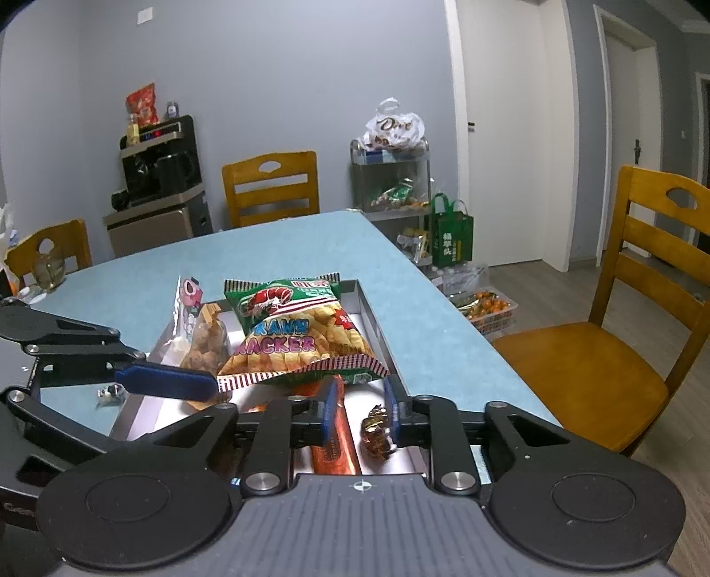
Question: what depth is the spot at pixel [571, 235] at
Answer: 182.6 centimetres

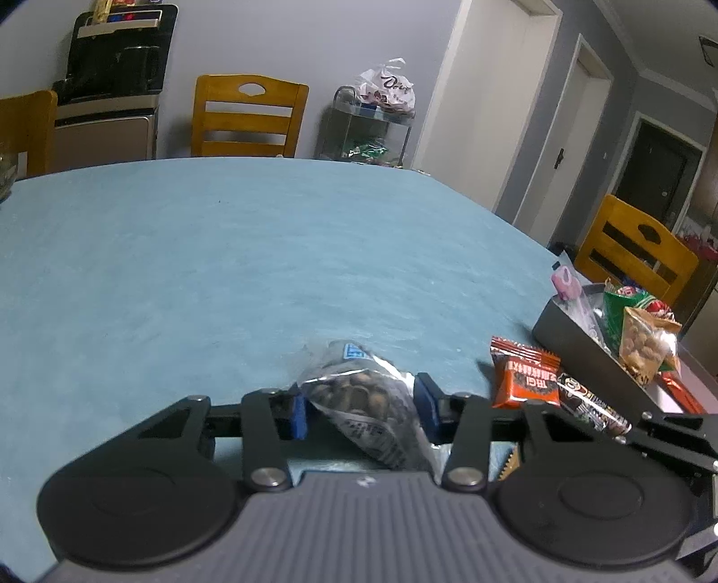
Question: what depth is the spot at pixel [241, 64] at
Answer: 95.2 centimetres

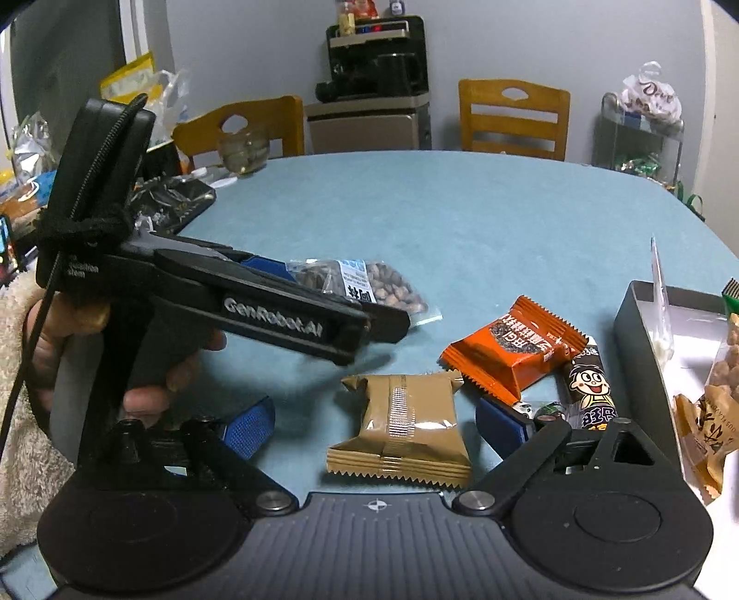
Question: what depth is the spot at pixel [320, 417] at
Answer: 17.8 centimetres

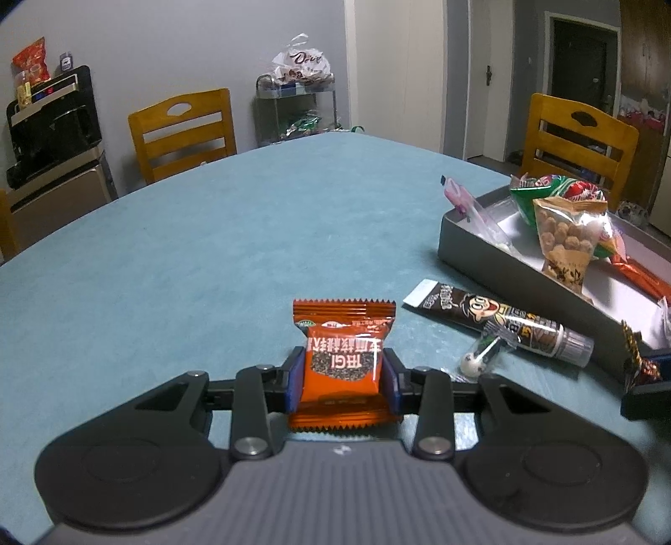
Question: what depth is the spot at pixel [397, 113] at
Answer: 187.4 centimetres

